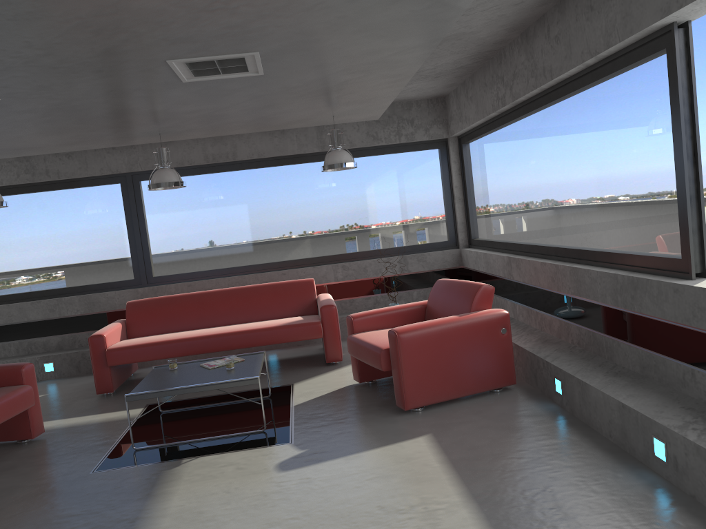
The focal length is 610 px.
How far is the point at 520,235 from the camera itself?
6516 mm

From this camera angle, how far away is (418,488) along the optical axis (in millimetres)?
3469

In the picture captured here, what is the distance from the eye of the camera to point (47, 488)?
13.5ft

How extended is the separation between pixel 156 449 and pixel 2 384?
1540mm

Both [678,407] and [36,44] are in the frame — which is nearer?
[36,44]

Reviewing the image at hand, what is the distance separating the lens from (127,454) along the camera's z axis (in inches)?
180

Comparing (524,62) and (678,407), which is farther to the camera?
(524,62)

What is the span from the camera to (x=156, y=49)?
3.47 metres

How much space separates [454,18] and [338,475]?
9.25 ft

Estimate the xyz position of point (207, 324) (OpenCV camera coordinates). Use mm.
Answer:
(-1700, 695, 7126)

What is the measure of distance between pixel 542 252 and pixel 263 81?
10.0 ft

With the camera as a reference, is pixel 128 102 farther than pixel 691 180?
Yes

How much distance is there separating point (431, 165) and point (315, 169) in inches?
61.9

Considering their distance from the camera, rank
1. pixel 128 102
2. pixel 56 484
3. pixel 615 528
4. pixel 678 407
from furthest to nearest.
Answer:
1. pixel 128 102
2. pixel 56 484
3. pixel 678 407
4. pixel 615 528

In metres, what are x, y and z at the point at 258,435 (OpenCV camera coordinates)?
(-0.72, 1.31, 4.66)

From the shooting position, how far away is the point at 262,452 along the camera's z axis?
429 centimetres

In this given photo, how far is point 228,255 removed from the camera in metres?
8.13

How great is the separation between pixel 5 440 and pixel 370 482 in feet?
11.0

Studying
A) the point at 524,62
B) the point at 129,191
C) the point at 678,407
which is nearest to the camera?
the point at 678,407

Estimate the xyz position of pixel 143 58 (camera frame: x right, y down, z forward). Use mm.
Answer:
(-1240, -1220, 3611)

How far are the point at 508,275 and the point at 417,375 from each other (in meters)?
2.24

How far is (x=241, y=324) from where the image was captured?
6951 mm

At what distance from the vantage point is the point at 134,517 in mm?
3516
